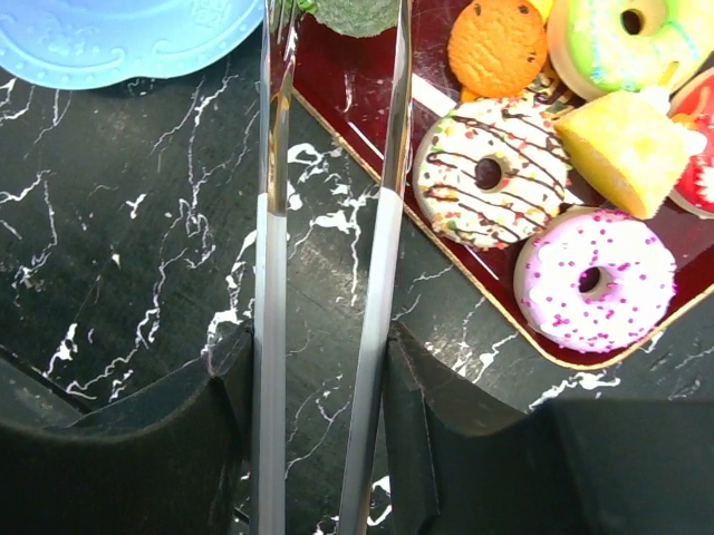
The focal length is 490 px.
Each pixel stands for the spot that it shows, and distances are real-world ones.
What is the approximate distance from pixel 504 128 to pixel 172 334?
0.214 metres

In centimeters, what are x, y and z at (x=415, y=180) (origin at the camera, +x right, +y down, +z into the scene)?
(2.7, -4.1, 22.8)

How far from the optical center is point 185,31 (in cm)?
23.8

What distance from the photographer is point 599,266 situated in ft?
0.751

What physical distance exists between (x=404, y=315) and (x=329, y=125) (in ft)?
0.357

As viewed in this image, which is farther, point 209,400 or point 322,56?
point 322,56

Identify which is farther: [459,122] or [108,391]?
[108,391]

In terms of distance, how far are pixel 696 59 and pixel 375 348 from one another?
7.26 inches

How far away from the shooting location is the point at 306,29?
0.240 m

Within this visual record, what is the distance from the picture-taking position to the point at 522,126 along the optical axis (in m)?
0.211

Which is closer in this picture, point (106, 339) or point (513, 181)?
point (513, 181)

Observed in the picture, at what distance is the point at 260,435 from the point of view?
11.8cm

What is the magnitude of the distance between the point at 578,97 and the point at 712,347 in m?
0.148

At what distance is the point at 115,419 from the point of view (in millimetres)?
70

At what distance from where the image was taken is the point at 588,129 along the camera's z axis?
0.195 m

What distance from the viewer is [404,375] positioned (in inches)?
3.79

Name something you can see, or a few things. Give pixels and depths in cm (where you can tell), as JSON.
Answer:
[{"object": "green cake", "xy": [358, 15]}, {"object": "striped donut", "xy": [488, 172], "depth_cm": 23.8}, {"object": "yellow cake", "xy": [626, 151], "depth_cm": 18.7}, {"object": "dark red tray", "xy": [365, 94], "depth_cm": 24.5}, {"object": "pink donut", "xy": [597, 280], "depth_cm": 24.5}]

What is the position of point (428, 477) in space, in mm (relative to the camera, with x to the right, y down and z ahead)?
(10, 28, 64)
